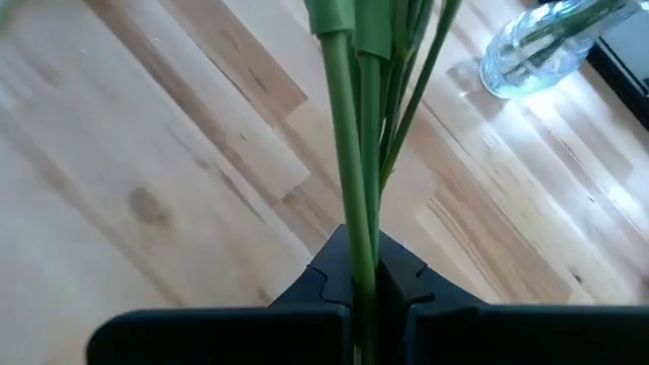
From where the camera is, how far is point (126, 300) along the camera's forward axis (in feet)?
0.71

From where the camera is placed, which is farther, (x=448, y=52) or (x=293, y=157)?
(x=448, y=52)

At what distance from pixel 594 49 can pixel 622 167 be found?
0.486 ft

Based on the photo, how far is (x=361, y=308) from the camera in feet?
0.26

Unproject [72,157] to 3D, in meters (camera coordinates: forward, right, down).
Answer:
(0.226, -0.178, -0.018)

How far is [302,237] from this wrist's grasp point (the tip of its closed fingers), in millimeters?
156

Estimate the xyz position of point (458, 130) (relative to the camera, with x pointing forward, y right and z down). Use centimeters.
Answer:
(32.7, 12.8, -5.3)

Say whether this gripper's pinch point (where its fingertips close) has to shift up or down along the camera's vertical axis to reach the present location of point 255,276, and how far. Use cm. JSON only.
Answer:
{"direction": "down", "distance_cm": 5.0}

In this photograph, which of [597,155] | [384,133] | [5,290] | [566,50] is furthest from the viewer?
[597,155]

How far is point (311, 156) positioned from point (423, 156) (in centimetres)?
10.7

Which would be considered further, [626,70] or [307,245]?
[626,70]

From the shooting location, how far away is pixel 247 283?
0.24 metres

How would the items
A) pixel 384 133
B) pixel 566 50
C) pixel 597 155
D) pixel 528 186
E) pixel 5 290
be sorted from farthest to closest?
1. pixel 597 155
2. pixel 528 186
3. pixel 566 50
4. pixel 5 290
5. pixel 384 133

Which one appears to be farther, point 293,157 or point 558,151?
point 558,151

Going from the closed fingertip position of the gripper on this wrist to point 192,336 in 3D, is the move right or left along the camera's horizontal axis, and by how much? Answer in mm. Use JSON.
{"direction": "left", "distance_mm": 26}

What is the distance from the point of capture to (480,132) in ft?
1.10

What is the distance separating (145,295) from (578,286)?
391 mm

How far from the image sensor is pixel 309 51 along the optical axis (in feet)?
0.97

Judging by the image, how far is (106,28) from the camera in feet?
0.82

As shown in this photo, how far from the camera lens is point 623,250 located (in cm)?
35.7

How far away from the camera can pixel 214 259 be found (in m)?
0.24

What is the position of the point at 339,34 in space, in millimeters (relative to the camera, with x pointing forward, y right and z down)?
(71, 2, -32)

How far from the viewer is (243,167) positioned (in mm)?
258

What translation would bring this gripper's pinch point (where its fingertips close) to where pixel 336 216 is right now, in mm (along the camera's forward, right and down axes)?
(163, -6, 9)

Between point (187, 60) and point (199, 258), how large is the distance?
156 mm

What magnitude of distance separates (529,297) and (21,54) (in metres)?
0.46

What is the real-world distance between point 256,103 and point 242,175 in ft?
0.20
